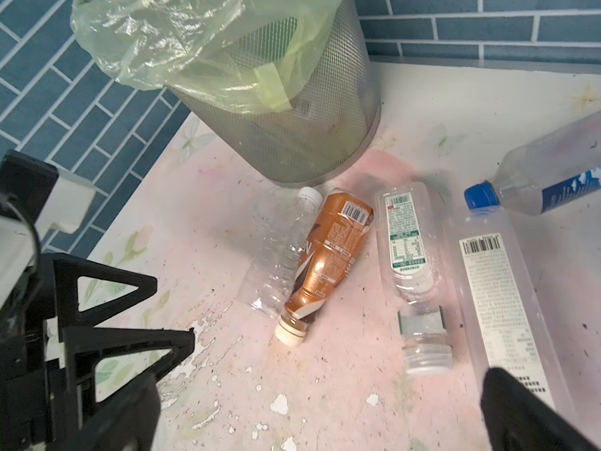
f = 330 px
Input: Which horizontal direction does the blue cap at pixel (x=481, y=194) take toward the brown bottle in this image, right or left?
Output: left
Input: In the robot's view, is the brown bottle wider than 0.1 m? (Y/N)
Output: N
